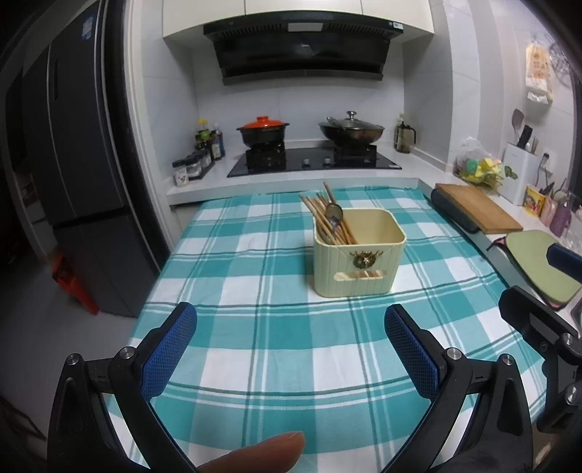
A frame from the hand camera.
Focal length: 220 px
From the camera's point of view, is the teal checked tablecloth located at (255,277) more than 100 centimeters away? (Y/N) N
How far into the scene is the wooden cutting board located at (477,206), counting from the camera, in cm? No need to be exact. The camera is 52 centimeters from the wooden cutting board located at (477,206).
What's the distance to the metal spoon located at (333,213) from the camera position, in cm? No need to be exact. It's about 42 centimeters away.
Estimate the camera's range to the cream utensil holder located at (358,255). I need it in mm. Looks like 351 millimeters.
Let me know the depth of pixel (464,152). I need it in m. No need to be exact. About 0.73 meters.
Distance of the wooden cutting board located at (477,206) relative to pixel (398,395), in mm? Looks like 617 millimeters.
